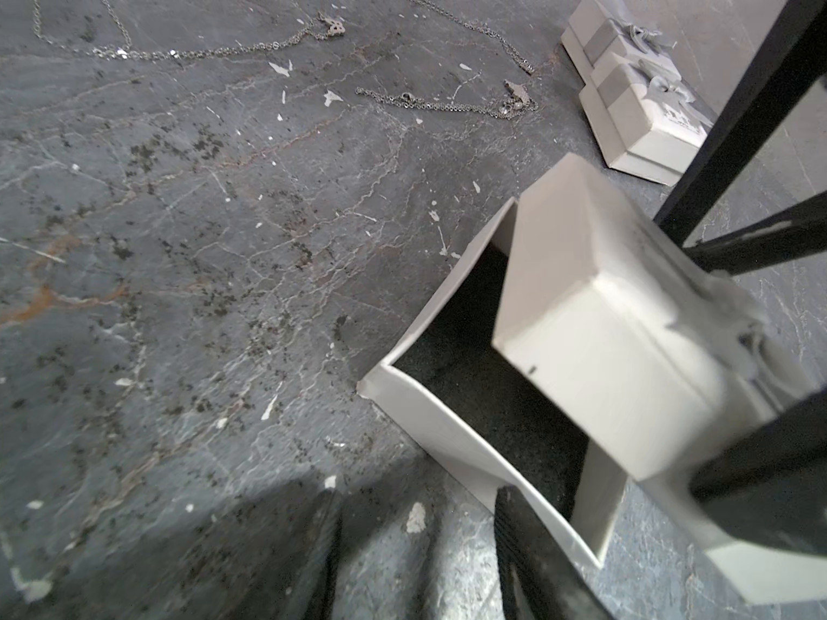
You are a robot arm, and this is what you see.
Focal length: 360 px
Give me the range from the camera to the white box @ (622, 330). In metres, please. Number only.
0.068
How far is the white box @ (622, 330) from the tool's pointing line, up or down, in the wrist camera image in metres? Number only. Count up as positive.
+0.054
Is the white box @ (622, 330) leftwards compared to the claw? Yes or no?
no
